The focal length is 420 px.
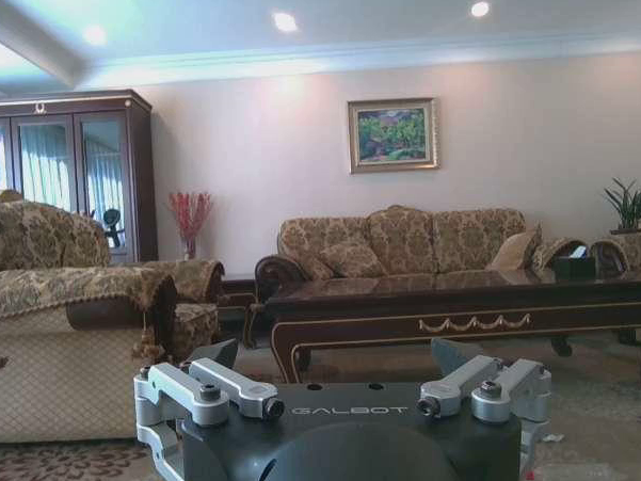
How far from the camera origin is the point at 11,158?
3.351 meters

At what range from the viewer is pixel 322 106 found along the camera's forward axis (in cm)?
377.6

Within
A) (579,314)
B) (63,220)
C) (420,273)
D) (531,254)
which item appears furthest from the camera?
(420,273)

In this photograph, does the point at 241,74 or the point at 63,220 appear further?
the point at 241,74

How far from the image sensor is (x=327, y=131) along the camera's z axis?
3771 mm

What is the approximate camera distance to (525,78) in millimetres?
3776

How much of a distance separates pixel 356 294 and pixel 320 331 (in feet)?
0.681

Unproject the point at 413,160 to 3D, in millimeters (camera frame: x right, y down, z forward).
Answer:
(824, -709, 3758)

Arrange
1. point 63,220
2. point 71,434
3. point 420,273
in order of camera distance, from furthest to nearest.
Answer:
point 420,273 > point 63,220 > point 71,434

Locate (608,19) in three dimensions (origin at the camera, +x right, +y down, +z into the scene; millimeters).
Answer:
(2438, -1871, 3614)

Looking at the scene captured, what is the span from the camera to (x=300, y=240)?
3.409 metres

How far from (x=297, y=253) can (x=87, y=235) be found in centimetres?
133.4

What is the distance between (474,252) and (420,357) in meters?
1.236

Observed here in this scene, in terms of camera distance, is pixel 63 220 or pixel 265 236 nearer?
pixel 63 220

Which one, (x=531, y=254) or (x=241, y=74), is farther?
(x=241, y=74)

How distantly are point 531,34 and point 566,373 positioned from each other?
307.7 centimetres

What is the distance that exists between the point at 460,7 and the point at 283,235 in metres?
2.241

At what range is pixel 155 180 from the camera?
12.341 ft

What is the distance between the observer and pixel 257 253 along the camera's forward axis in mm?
3738

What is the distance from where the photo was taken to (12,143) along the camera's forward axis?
3.354 metres

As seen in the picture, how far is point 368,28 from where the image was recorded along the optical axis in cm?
350.3

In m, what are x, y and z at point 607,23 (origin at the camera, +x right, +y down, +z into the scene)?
(2.485, -1.877, 3.695)

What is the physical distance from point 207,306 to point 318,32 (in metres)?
2.570
